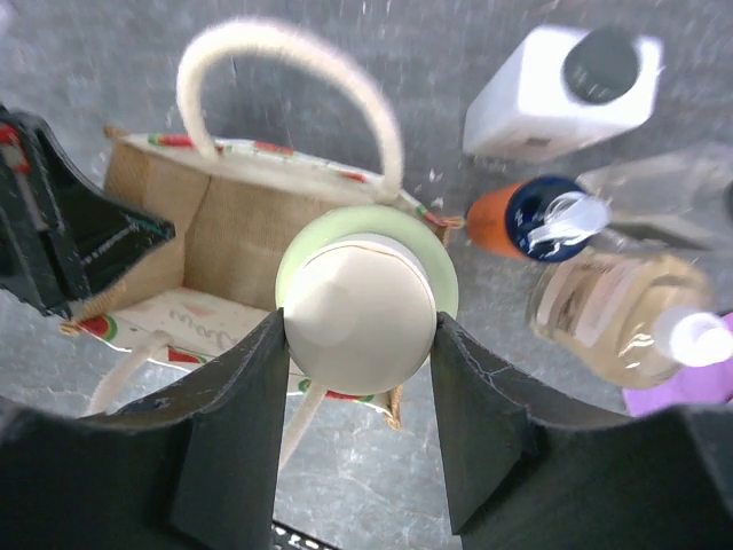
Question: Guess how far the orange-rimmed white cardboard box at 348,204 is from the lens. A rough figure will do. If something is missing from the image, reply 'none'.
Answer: none

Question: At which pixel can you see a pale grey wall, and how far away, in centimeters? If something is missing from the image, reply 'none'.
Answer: none

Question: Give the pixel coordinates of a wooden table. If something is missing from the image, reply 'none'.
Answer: none

